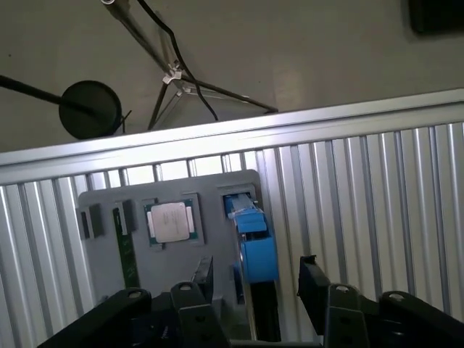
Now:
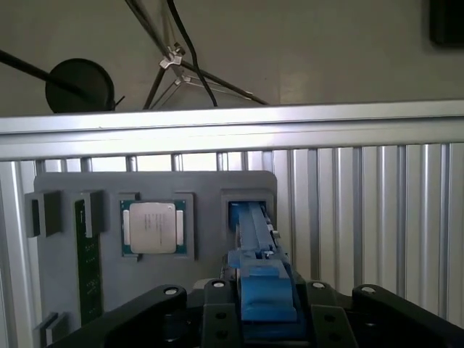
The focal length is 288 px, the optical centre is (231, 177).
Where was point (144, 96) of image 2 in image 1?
[150, 110]
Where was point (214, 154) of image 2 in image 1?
[218, 157]
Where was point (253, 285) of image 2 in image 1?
[248, 233]
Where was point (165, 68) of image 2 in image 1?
[167, 83]
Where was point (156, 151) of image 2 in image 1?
[173, 159]
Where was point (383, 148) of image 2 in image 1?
[350, 139]
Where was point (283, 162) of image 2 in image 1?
[272, 158]
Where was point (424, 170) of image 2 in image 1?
[384, 153]
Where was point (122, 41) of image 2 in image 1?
[124, 60]
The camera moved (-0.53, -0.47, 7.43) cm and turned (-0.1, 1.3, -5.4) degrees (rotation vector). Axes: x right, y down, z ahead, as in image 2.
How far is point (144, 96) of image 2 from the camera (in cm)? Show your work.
Same point in image 1: (150, 110)
Lens distortion: small
Corrected for the turn = (150, 110) rotated by (0.1, -1.3, 5.4) degrees = (150, 101)
Parallax in x = 150 − 144 = 6 px, too small to triangulate
Depth ≈ 101.8 cm
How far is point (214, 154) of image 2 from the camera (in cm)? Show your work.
Same point in image 1: (218, 157)
Lens distortion: small
Corrected for the turn = (218, 157) rotated by (0.1, -1.3, 5.4) degrees = (213, 155)
Parallax in x = 213 − 214 = -1 px, too small to triangulate
Depth ≈ 25.4 cm
